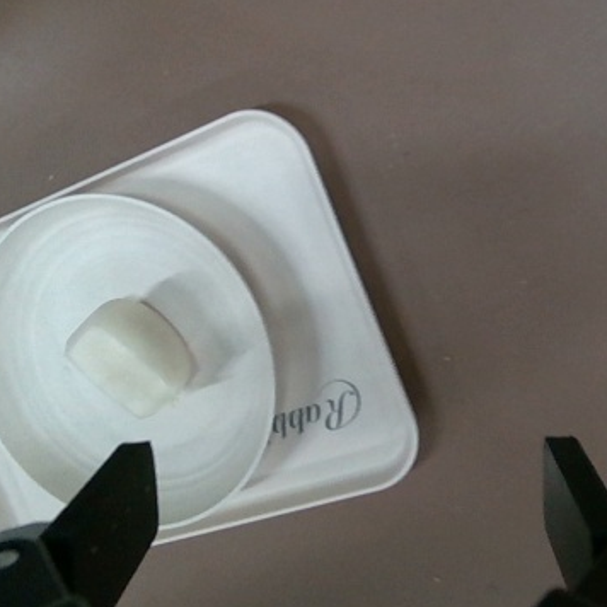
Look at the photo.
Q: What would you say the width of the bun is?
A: 6 cm
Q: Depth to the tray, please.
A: 36 cm
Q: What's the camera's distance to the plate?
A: 39 cm
